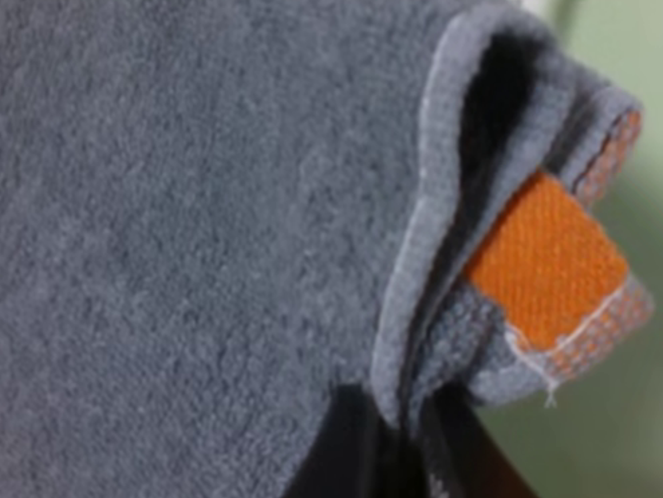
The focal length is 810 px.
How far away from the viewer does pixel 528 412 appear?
209mm

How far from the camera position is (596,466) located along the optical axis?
0.683 ft

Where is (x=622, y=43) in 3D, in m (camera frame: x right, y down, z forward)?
(0.073, -0.051, 0.202)

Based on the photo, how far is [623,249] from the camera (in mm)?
205

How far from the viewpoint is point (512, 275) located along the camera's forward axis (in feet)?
0.319

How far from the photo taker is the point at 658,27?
20.1cm

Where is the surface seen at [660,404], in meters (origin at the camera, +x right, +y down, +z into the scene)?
(0.084, 0.040, 0.207)

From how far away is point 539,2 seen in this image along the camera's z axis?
0.667 ft

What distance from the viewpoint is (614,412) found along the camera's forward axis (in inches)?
8.16

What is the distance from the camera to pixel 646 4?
0.201 metres

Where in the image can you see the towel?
(176, 252)
